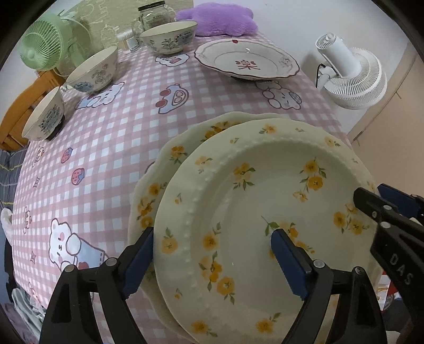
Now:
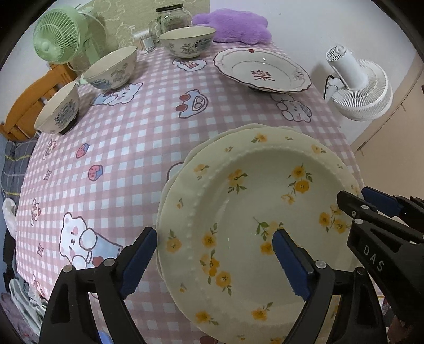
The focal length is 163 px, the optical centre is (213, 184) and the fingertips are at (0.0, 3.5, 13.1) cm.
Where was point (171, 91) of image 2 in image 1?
[152, 88]
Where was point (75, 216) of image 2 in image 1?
[61, 221]
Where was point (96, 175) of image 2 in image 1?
[78, 179]
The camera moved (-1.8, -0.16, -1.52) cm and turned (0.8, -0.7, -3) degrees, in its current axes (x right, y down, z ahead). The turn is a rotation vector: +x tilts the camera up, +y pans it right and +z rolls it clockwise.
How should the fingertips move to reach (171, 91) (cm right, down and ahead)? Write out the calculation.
In image 1: (152, 88)
Lens distortion: too large to triangulate
Estimated depth ≈ 23.6 cm
Right of the camera ≈ -7.1 cm
Down from the camera ≈ -15.8 cm
From the fingertips = (right, down, depth) − fingertips = (-7.1, -15.8, 23.6) − (0.0, 3.5, 13.1) = (-7.1, -19.3, 10.5) cm
Between the fingers? no
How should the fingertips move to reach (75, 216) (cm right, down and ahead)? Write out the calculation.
In image 1: (61, 221)
Lens distortion: too large to triangulate
Estimated depth ≈ 16.1 cm
Right of the camera ≈ -18.9 cm
Down from the camera ≈ 4.3 cm
From the fingertips = (right, down, depth) − fingertips = (-18.9, 4.3, 16.1) − (0.0, 3.5, 13.1) = (-18.9, 0.8, 3.0) cm
Between the fingers? no
